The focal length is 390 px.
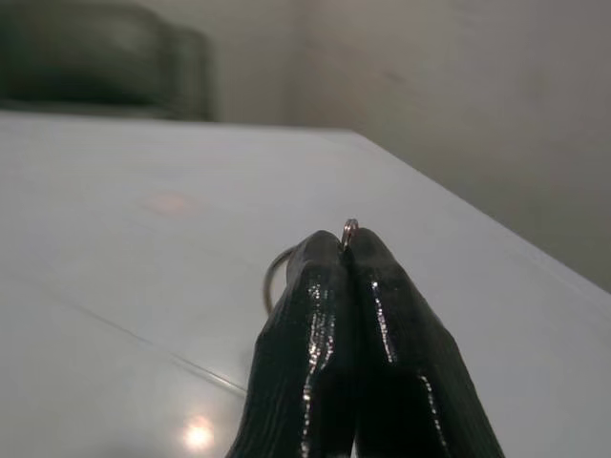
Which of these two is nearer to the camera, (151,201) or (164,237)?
(164,237)

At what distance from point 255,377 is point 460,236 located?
17.49 inches

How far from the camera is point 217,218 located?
0.43m

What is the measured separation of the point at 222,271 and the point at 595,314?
13.40 inches

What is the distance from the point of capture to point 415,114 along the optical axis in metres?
0.91

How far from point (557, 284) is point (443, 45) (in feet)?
2.10

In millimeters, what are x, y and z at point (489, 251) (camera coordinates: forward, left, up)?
(434, -207, -31)

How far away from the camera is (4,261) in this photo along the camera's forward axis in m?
0.32

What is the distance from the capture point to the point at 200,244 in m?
0.38

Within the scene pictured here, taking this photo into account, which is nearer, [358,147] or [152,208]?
[152,208]

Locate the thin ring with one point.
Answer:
[285, 262]

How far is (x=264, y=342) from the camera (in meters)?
0.06

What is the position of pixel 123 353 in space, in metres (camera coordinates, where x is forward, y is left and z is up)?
(0.247, 0.117, -0.083)

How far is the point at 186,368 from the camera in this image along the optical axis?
0.24 meters

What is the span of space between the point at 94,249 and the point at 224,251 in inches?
4.57

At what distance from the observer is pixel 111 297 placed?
293 millimetres

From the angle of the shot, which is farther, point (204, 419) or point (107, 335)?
point (107, 335)

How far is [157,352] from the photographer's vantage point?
25.1 cm
